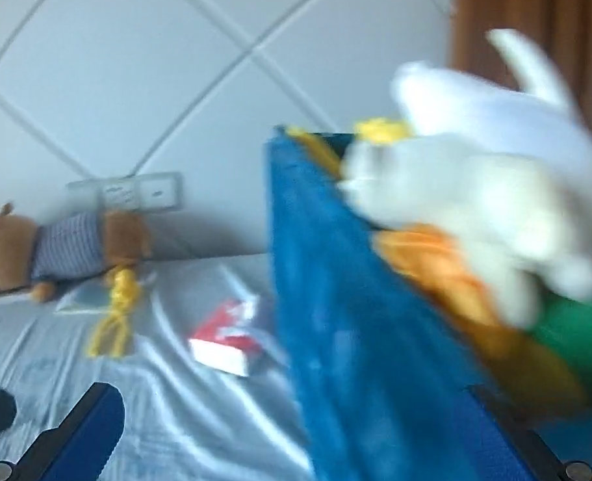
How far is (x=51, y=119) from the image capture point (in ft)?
2.29

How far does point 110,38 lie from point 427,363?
31.83 inches

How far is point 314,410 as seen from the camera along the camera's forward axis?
0.953 ft

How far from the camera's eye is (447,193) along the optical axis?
7.88 inches

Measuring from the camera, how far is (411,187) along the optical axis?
0.21m

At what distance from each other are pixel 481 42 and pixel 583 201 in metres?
0.71

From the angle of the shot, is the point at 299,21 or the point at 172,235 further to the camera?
the point at 172,235

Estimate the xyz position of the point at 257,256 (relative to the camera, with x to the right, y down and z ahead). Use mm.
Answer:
(-83, 34, 850)

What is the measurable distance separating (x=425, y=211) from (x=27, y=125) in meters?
0.83

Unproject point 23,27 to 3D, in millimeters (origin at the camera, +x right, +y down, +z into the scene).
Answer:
(-552, -450, 597)

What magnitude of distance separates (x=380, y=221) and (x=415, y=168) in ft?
0.12

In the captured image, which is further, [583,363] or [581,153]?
[581,153]

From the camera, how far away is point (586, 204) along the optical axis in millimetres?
187

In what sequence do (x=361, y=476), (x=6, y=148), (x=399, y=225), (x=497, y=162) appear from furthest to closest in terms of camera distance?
(x=6, y=148)
(x=399, y=225)
(x=361, y=476)
(x=497, y=162)

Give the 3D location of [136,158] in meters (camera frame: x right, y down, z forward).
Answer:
(-0.332, -0.175, 0.785)

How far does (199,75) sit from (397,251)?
2.283ft

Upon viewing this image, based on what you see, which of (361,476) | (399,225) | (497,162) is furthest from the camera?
(399,225)

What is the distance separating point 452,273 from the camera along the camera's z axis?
6.61 inches

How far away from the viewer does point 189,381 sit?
510 millimetres

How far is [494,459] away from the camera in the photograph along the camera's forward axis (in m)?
0.08

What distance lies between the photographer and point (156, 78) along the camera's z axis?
726 mm

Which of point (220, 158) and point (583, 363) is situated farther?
point (220, 158)

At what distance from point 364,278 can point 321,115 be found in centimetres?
70.2
